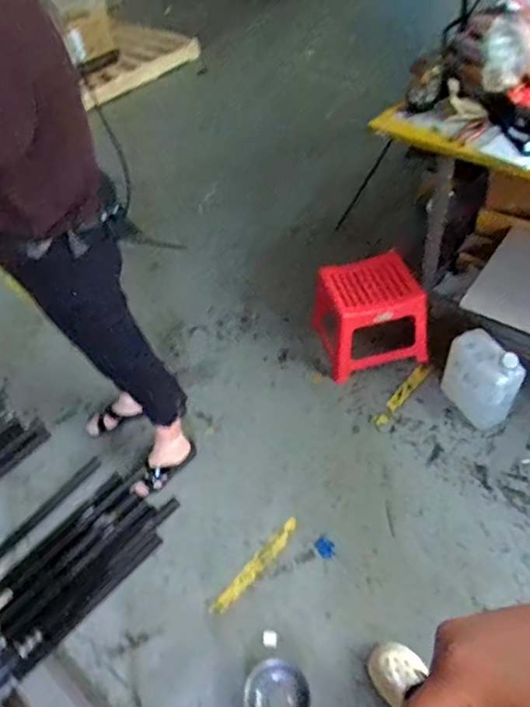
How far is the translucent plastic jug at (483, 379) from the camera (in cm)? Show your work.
Opposite edges: (447, 354), (512, 405)
Actual size ≈ 23.1 cm
Apparent size = √((512 - 447)² + (405 - 354)²) = 83 px
Focal length ≈ 550 px
Depth = focal length · actual size / apparent size = 550 · 23.1 / 83 = 153.1 cm
